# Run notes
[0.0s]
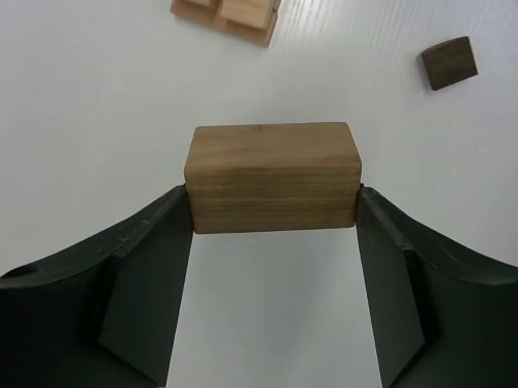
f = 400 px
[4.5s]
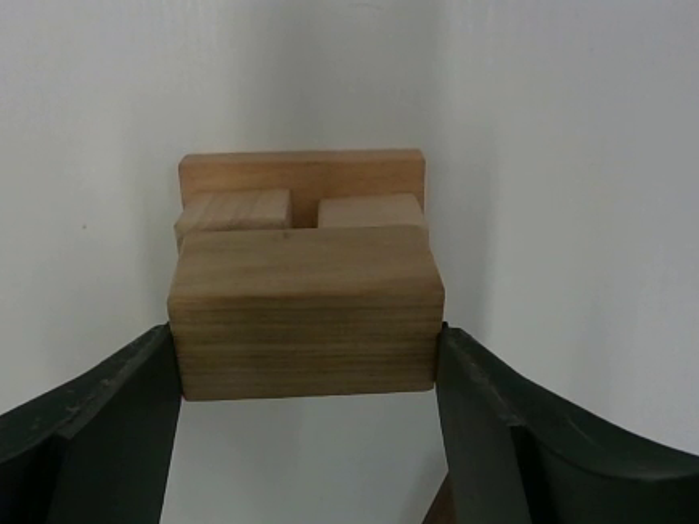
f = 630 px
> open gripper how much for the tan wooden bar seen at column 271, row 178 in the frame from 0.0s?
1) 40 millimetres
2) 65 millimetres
1
